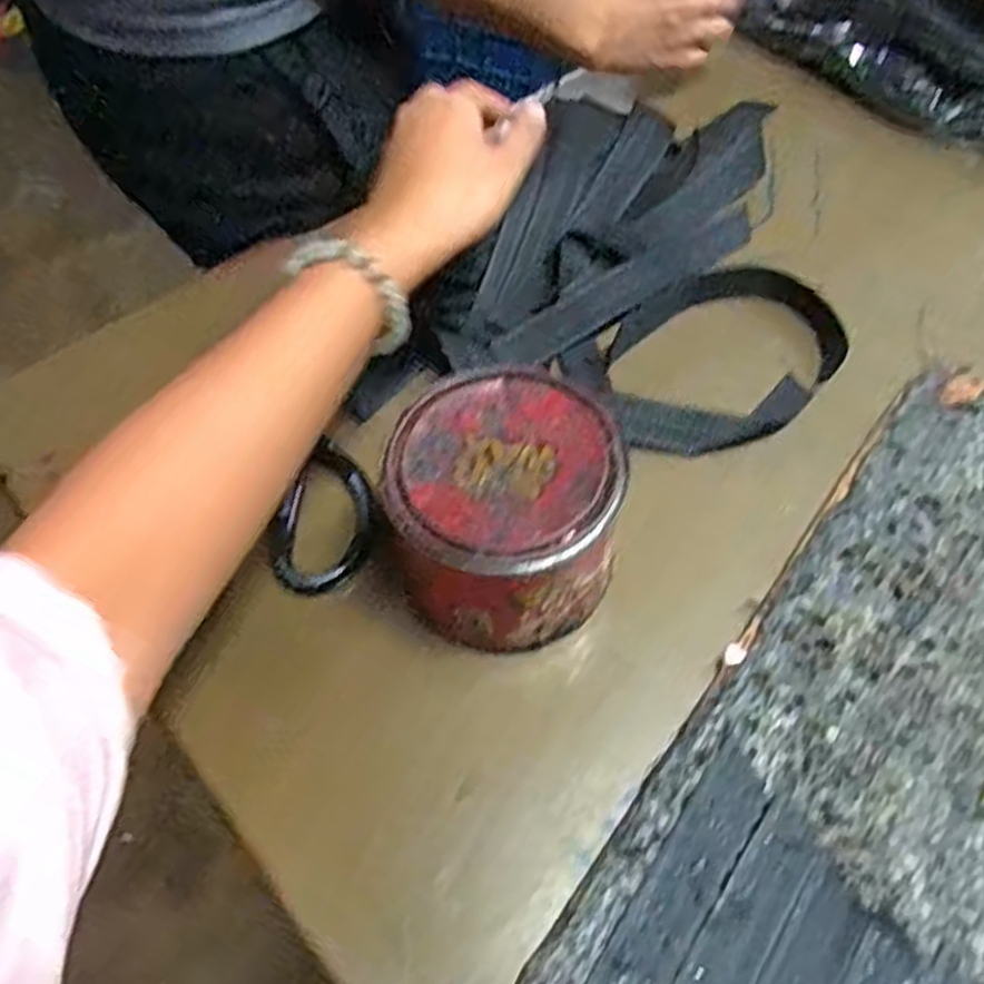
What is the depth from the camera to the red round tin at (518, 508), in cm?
39.3
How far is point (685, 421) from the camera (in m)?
0.477
